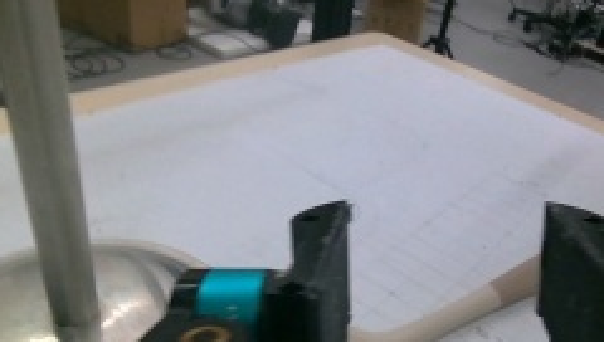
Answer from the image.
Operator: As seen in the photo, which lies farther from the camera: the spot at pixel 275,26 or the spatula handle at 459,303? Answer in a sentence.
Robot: It would be the spot at pixel 275,26.
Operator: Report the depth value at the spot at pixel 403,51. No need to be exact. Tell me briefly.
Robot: 76 cm.
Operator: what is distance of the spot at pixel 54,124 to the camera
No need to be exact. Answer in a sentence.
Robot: I'd estimate 20 cm.
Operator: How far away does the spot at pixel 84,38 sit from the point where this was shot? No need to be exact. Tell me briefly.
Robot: 233 cm from the camera.
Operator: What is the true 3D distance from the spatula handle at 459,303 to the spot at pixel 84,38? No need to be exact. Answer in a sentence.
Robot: They're about 230 cm apart.
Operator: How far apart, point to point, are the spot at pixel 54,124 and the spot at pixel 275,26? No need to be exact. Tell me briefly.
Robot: Looks like 238 cm.
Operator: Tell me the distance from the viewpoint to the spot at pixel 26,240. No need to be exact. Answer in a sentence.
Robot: The camera is 32 cm from the spot at pixel 26,240.
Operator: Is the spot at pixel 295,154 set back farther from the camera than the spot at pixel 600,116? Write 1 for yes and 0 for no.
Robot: 0
